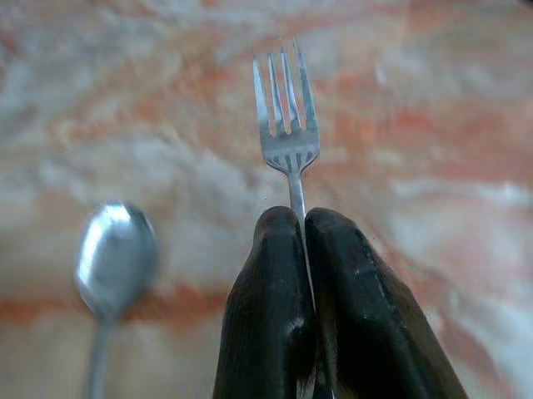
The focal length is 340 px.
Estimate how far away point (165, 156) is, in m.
0.235
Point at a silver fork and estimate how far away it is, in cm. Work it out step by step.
Pixel: (289, 153)
Edge pixels: (261, 142), (319, 134)
Size in pixels = sqrt((319 - 261)^2 + (142 - 134)^2) = 59 px
Physical size: about 2.2 cm
Depth = focal length * physical size / size in pixels = 340 * 2.2 / 59 = 12.7 cm
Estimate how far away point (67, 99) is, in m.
0.314
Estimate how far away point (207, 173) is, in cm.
21.8
